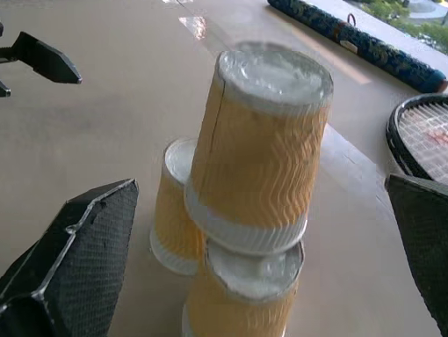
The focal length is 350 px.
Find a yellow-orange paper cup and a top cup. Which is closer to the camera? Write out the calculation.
Yellow-orange paper cup: at (176, 238), depth ≈ 24.4 cm
Top cup: at (248, 191), depth ≈ 14.7 cm
Comparison: 14.7 < 24.4
Closer to the camera: top cup
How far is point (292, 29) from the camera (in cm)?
61.9
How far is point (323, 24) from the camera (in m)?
0.613
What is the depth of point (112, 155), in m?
0.341
